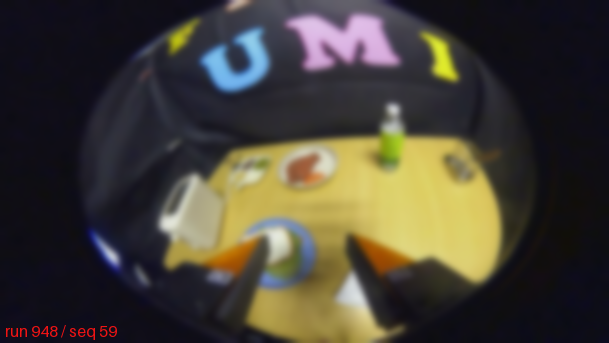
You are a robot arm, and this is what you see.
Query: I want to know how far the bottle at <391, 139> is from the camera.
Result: 32.1cm, roughly.
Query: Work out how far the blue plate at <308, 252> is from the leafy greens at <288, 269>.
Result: Close to 6.2cm.
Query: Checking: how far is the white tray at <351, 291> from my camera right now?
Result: About 21.5cm.
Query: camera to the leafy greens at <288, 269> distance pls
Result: Estimated at 27.5cm.
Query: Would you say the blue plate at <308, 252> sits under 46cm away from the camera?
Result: yes
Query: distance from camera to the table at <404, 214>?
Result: About 30.9cm from the camera.
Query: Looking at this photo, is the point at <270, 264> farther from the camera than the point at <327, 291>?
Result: yes
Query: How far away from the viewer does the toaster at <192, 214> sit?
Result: Roughly 31.3cm from the viewpoint.
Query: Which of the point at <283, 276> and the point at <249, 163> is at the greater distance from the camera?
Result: The point at <249, 163> is the farther one.
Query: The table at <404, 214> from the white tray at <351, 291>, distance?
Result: About 23.1cm, straight-line.
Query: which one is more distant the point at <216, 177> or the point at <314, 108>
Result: The point at <216, 177> is further.
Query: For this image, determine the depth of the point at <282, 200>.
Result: Close to 44.4cm.
